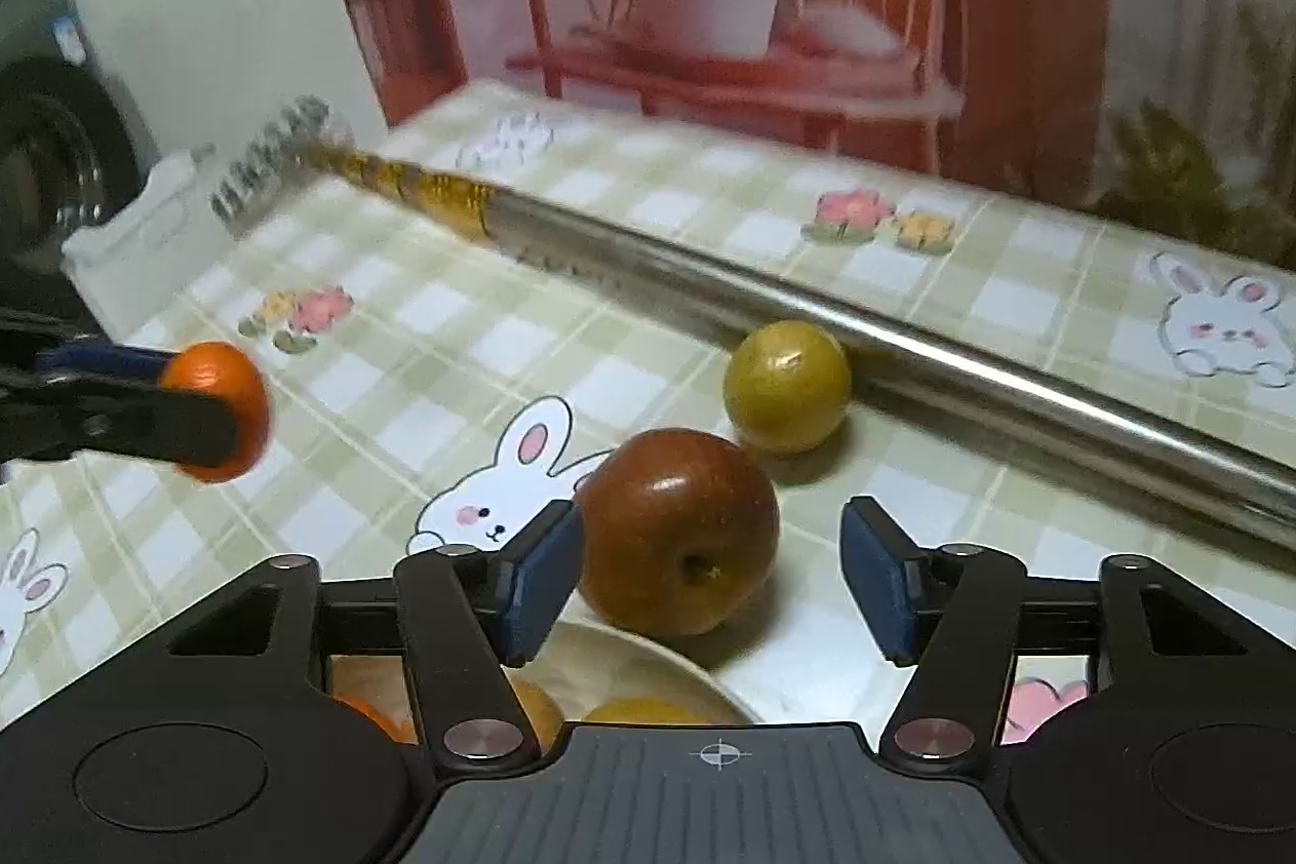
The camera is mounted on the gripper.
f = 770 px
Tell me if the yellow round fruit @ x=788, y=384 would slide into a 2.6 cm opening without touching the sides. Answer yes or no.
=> no
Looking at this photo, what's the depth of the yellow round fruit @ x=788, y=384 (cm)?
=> Approximately 27.0 cm.
